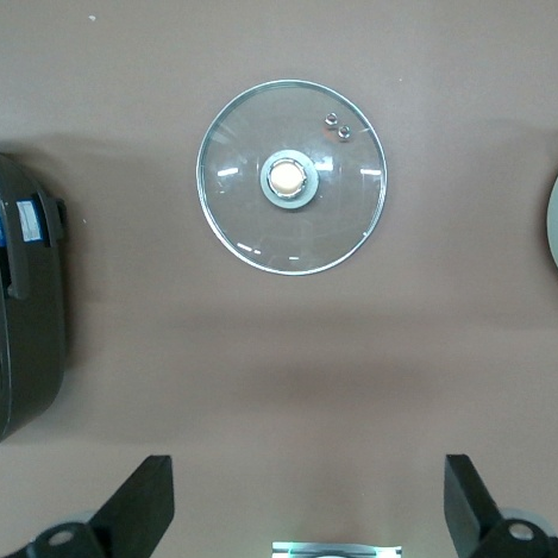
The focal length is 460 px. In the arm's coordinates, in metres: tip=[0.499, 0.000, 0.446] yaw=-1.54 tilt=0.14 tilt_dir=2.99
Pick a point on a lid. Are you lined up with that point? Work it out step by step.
Lid: at (292, 161)
Where the gripper would land: (339, 261)
Error right in the picture ≈ -0.053 m
Error up in the picture ≈ 0.126 m
Picture right, in the arm's axes = (cos(yaw), sin(yaw)) = (cos(-1.54), sin(-1.54)) = (0.031, -1.000)
Picture up, in the arm's axes = (-sin(yaw), cos(yaw)) = (1.000, 0.031)
Move = error right × picture right + error up × picture up = -0.053 × (0.031, -1.000) + 0.126 × (1.000, 0.031) = (0.124, 0.057) m
Target = tip + move = (0.499, 0.000) + (0.124, 0.057) = (0.623, 0.057) m
Distance to move = √(0.124² + 0.057²) = 0.136 m
Lined up (within 0.02 m)? 0.136 ≥ 0.02, so no
